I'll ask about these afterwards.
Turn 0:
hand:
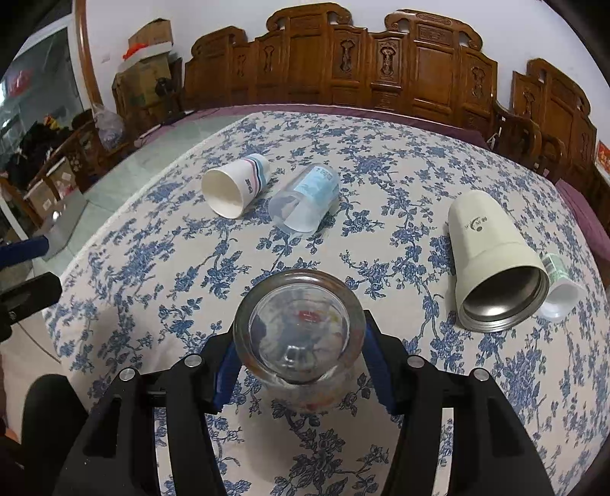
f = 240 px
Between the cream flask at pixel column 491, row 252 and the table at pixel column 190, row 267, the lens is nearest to the cream flask.
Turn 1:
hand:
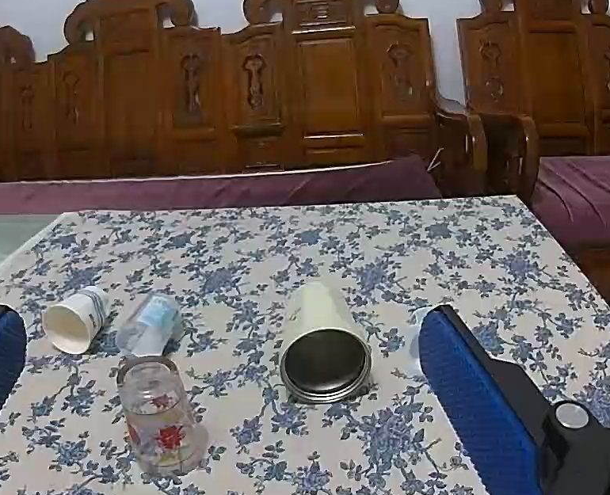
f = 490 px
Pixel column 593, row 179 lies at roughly 122 centimetres from the camera.
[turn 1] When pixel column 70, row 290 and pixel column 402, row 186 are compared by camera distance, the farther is pixel column 402, row 186.
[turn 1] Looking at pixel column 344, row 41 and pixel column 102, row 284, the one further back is pixel column 344, row 41.
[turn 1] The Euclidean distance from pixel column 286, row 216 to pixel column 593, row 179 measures 92 centimetres.
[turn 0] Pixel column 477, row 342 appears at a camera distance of 16 centimetres.
